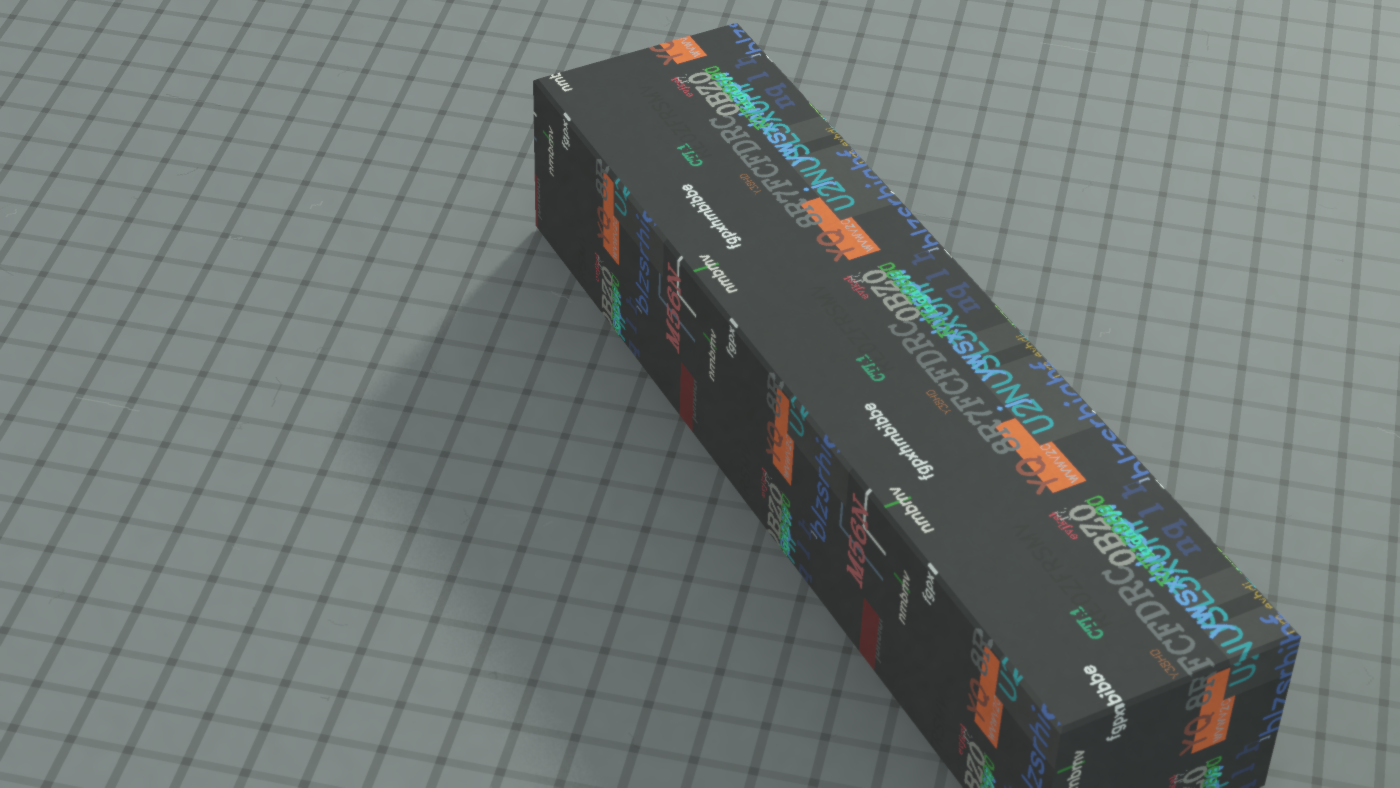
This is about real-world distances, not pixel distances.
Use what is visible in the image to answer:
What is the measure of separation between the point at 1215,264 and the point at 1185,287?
0.036 feet

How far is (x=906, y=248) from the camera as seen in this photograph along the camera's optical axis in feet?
1.809

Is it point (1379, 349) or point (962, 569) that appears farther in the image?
point (1379, 349)

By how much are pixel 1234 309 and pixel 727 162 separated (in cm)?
11.7

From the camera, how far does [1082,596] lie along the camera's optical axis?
0.483 meters

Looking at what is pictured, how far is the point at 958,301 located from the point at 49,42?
0.810 feet

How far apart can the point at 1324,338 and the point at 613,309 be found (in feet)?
0.494

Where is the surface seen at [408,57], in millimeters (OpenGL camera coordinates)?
(-69, 79, -664)

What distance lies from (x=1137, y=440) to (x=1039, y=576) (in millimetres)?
94

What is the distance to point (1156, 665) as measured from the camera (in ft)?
1.546

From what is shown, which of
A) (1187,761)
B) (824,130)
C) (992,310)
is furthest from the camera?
(824,130)

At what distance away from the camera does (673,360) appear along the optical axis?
567 mm

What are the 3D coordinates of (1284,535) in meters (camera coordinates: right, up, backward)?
(0.114, -0.028, -0.553)

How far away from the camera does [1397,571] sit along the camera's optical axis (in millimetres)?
546

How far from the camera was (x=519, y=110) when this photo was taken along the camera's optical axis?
2.131 ft

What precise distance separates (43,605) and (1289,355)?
25.9 cm

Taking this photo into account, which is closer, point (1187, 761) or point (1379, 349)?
point (1187, 761)

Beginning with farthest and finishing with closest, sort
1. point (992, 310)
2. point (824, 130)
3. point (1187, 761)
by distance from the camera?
point (824, 130), point (992, 310), point (1187, 761)

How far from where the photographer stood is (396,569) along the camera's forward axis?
21.24 inches

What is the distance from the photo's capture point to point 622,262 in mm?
576

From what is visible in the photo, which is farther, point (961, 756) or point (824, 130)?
point (824, 130)

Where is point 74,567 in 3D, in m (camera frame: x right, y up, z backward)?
(-0.119, -0.033, -0.538)

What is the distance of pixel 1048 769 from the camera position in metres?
0.468
